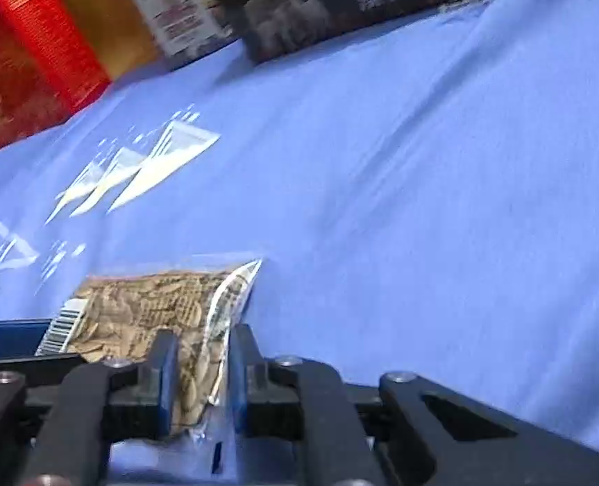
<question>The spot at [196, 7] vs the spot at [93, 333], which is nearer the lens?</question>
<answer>the spot at [93, 333]</answer>
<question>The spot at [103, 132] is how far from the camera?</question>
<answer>~0.426 m</answer>
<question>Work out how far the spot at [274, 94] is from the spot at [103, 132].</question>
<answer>~0.198 m</answer>
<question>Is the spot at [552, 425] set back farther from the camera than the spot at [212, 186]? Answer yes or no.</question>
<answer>no</answer>
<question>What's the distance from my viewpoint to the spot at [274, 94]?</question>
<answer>~0.307 m</answer>
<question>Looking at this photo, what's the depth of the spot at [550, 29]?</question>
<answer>~0.214 m</answer>
